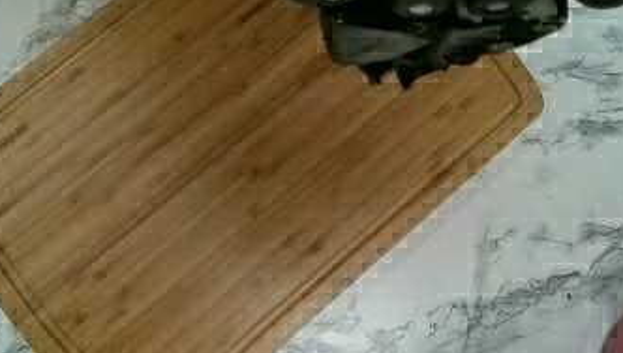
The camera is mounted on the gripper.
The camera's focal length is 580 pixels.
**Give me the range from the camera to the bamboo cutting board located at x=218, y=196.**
Approximately 435mm.

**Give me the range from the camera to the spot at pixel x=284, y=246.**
Approximately 429mm.

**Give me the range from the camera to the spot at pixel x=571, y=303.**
Approximately 441mm.

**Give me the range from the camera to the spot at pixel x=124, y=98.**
Approximately 451mm.

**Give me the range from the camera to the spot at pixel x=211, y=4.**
Approximately 467mm.

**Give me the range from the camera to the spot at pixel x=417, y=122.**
Approximately 448mm.

